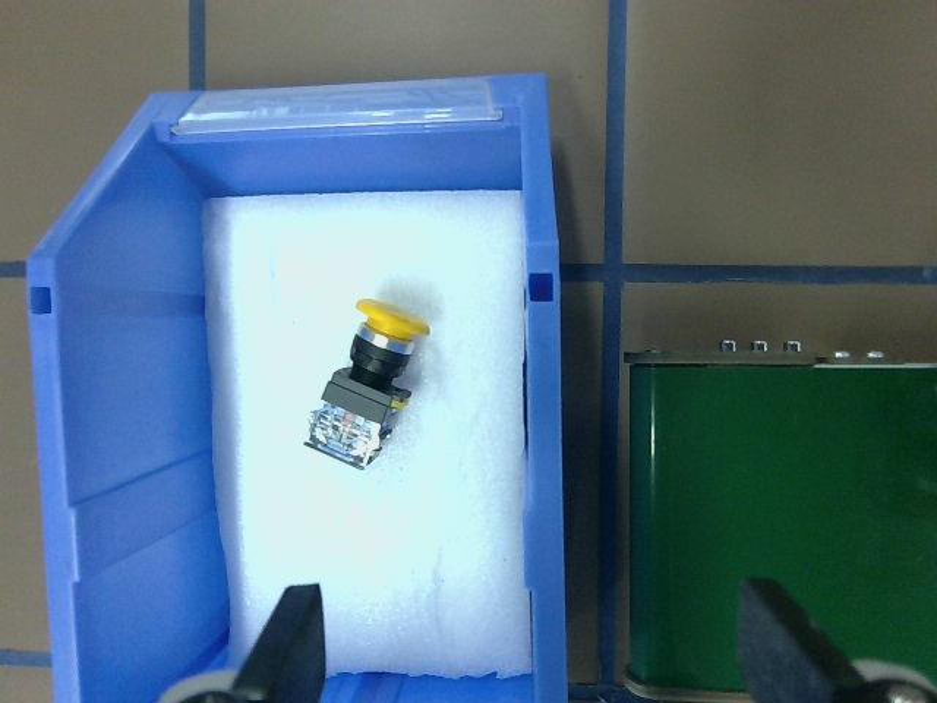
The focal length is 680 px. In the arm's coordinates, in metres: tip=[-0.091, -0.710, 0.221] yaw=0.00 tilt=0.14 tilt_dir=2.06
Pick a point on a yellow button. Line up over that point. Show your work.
Yellow button: pixel (388, 321)
Where the gripper would land: (524, 514)
Error right in the picture ~ -0.062 m
Error up in the picture ~ 0.075 m
Picture right, in the arm's axes = (cos(yaw), sin(yaw)) = (cos(0.00), sin(0.00)) = (1.000, 0.000)
Picture up, in the arm's axes = (-sin(yaw), cos(yaw)) = (0.000, 1.000)
Move = error right * picture right + error up * picture up = -0.062 * (1.000, 0.000) + 0.075 * (0.000, 1.000) = (-0.062, 0.075) m
Goal = tip + move = (-0.091, -0.710) + (-0.062, 0.075) = (-0.153, -0.635) m
Length of the move = sqrt((-0.062)**2 + 0.075**2) = 0.097 m
Lined up already (within 0.02 m)? 0.097 >= 0.02, so no
